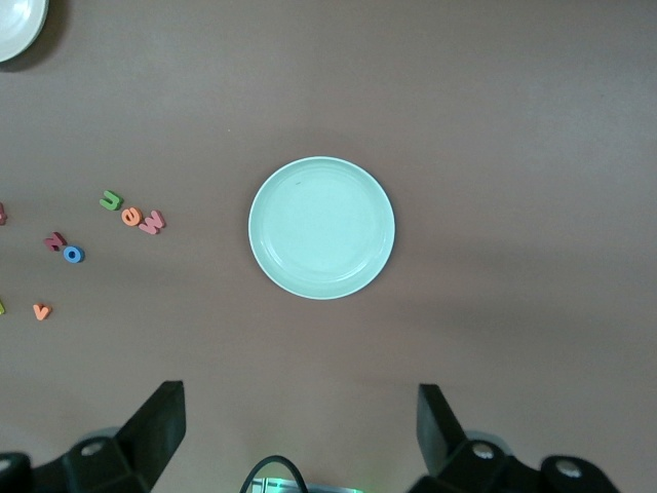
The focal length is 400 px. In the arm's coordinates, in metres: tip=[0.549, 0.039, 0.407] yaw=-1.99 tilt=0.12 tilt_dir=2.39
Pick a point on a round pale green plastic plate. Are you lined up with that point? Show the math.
Round pale green plastic plate: at (320, 220)
Spot straight below the gripper: (332, 223)
Error right in the picture ≈ -0.015 m
Error up in the picture ≈ 0.005 m
Picture right, in the arm's axes = (cos(yaw), sin(yaw)) = (cos(-1.99), sin(-1.99)) = (-0.407, -0.913)
Picture up, in the arm's axes = (-sin(yaw), cos(yaw)) = (0.913, -0.407)
Move = error right * picture right + error up * picture up = -0.015 * (-0.407, -0.913) + 0.005 * (0.913, -0.407) = (0.011, 0.012) m
Target = tip + move = (0.549, 0.039) + (0.011, 0.012) = (0.560, 0.051) m
Distance to move = sqrt(0.011^2 + 0.012^2) = 0.016 m
Lined up (within 0.02 m)? 0.016 < 0.02, so yes
